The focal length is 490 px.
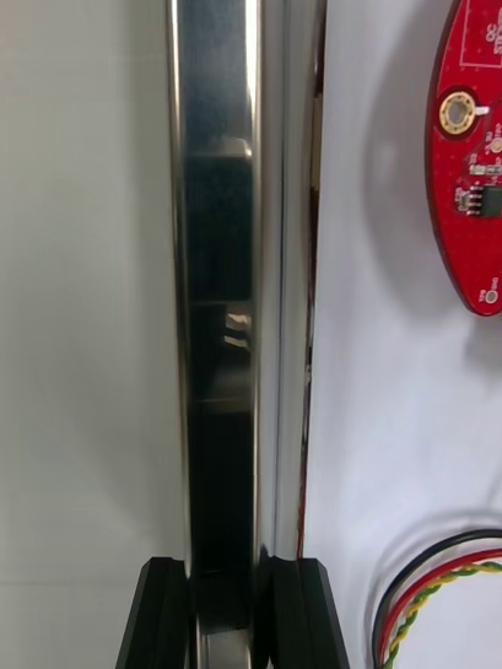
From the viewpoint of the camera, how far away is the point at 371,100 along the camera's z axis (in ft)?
0.290

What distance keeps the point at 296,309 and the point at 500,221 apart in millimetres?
40

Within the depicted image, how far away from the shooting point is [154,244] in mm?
93

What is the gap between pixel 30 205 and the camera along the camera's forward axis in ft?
0.295

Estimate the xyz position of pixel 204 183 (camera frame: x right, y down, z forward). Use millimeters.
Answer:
(-6, -20, 64)

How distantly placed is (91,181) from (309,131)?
1.65 inches

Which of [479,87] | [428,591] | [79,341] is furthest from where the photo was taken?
[428,591]

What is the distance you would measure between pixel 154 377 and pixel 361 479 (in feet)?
0.170

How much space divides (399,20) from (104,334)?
79 mm

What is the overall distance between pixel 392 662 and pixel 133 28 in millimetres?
154

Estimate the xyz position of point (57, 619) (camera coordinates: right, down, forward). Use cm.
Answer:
(-4.9, 7.2, 11.9)

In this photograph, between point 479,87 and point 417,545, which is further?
point 417,545

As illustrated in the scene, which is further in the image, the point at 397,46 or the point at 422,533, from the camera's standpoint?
the point at 422,533

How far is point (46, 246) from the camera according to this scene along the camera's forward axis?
0.092m

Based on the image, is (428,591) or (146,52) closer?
(146,52)

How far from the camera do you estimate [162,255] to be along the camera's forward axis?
3.71 inches

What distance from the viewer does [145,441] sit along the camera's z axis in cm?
10.5

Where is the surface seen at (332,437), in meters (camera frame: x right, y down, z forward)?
(0.018, 0.023, 0.107)

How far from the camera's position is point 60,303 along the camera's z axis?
9.6 centimetres

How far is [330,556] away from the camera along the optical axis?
0.116 meters

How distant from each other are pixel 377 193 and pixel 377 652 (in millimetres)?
112

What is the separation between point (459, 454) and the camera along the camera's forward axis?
0.360ft

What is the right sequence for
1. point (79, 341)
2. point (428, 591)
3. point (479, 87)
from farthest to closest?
point (428, 591) > point (79, 341) > point (479, 87)
